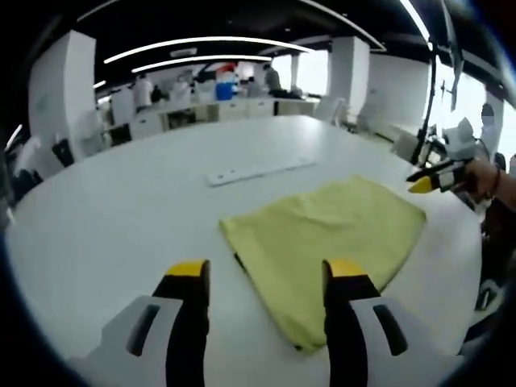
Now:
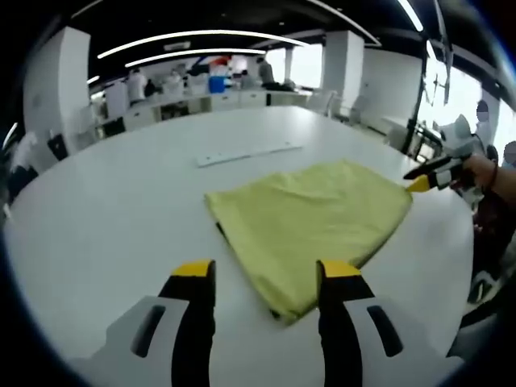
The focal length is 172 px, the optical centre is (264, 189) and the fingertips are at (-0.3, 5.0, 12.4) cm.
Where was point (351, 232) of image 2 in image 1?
[367, 259]
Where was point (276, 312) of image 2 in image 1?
[297, 344]
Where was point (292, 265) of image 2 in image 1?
[312, 298]
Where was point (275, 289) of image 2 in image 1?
[297, 324]
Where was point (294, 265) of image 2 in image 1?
[315, 298]
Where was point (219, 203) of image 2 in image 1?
[235, 231]
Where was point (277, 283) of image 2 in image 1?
[299, 318]
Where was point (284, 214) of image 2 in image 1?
[301, 240]
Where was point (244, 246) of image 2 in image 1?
[264, 279]
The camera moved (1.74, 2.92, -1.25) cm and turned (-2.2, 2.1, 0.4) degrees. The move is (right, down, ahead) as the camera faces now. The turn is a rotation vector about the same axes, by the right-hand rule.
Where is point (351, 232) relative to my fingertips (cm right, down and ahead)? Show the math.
Same point in image 1: (367, 259)
Lens distortion: too large to triangulate
Estimated depth ≈ 21.8 cm
Right of the camera ≈ 12.4 cm
Down from the camera ≈ 6.2 cm
Offset = (right, down, depth) − fingertips = (12.4, 6.2, 21.8) − (-0.3, 5.0, 12.4) = (12.7, 1.2, 9.4) cm
Would the fingertips close on that exact spot? no
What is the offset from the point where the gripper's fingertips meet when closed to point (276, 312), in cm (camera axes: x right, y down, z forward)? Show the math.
Same point in image 1: (297, 344)
Lens distortion: too large to triangulate
Estimated depth ≈ 13.6 cm
Right of the camera ≈ 1.2 cm
Down from the camera ≈ 12.0 cm
Offset = (right, down, depth) − fingertips = (1.2, 12.0, 13.6) − (-0.3, 5.0, 12.4) = (1.5, 7.0, 1.2) cm
Would the fingertips close on that exact spot? no
